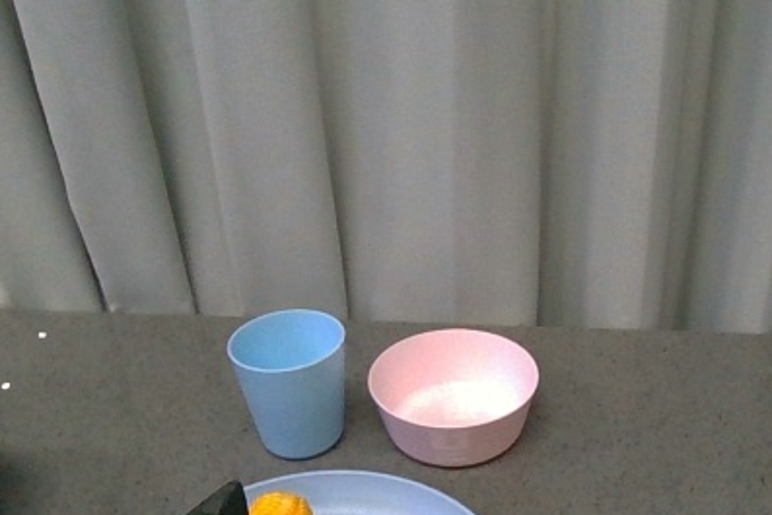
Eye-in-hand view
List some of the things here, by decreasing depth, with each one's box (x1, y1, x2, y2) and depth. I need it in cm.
- pink bowl: [368, 328, 539, 466]; 58.9 cm
- light blue cup: [228, 309, 346, 461]; 55.2 cm

